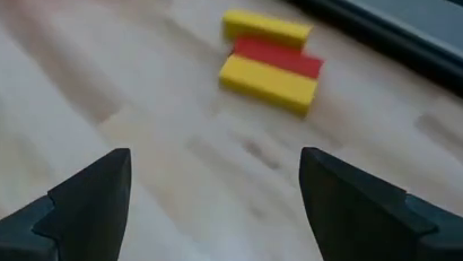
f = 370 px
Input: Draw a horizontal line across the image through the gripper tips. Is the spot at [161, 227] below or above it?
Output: below
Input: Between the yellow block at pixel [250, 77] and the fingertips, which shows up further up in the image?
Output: the yellow block at pixel [250, 77]
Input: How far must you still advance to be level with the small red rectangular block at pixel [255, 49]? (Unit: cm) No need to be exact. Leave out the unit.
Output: 22
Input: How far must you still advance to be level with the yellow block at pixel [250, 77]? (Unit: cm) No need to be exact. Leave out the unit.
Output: 19
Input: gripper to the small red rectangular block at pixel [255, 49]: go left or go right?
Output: right
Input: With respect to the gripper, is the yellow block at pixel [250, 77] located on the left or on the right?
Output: right
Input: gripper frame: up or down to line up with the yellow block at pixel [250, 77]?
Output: down
